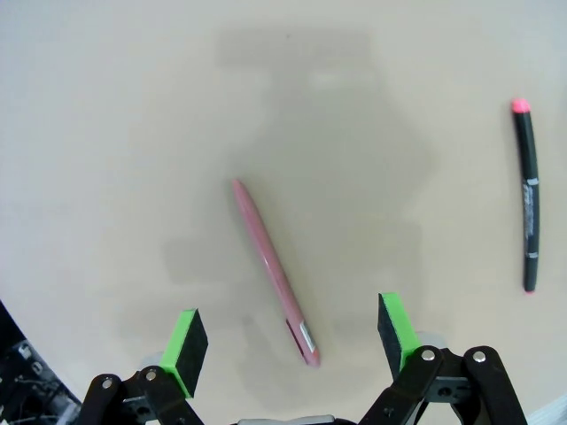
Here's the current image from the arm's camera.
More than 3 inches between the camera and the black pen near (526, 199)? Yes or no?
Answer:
Yes
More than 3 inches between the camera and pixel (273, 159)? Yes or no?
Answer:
Yes
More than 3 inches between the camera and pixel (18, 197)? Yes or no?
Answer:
Yes
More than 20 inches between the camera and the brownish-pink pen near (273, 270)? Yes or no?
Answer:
No
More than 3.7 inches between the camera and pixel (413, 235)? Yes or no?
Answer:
Yes
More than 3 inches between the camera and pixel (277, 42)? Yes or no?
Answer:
Yes
